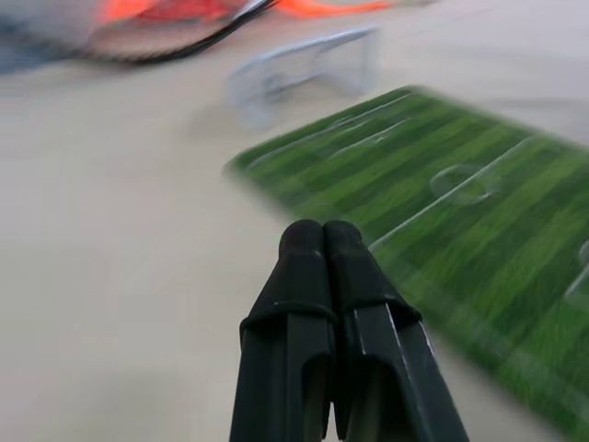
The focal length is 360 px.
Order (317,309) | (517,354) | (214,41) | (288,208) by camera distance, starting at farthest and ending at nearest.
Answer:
(214,41), (288,208), (517,354), (317,309)

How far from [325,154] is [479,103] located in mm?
144

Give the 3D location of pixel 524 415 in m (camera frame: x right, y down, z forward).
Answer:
(0.081, 0.068, 0.126)

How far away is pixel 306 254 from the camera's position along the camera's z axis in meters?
0.076

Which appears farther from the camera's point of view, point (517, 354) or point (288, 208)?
point (288, 208)

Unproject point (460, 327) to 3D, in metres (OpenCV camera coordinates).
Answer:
(0.069, 0.044, 0.150)

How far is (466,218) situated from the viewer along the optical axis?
0.193m

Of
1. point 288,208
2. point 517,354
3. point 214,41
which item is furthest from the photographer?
point 214,41

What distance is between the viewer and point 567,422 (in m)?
0.124

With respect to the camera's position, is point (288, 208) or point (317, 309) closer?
point (317, 309)

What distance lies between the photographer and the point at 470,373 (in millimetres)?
138

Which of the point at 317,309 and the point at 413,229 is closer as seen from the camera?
the point at 317,309

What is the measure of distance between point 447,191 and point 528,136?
3.68 inches

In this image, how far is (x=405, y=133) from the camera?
10.10 inches

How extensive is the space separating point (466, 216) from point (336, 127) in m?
0.117

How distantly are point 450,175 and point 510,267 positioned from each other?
7.1 cm

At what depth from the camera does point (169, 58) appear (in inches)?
15.42

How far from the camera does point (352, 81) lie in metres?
0.322

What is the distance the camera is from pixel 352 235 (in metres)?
0.088

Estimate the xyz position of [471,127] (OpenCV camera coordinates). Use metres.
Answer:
(0.127, -0.068, 0.259)

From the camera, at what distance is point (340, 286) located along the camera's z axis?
6.9 centimetres

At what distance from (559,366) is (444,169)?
0.405 ft

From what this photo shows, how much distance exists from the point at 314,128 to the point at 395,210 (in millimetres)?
101
